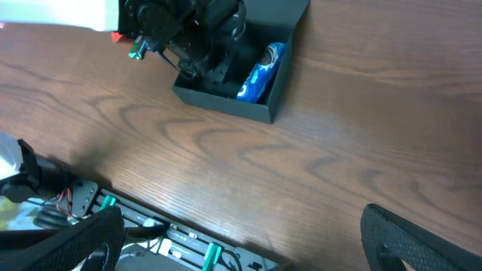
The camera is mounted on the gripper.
In the gripper's forward direction, the gap from the tips to the blue packet measures 42.3 centimetres.
The side-to-side move that centers the gripper on the blue packet is 5.3 centimetres to the right.
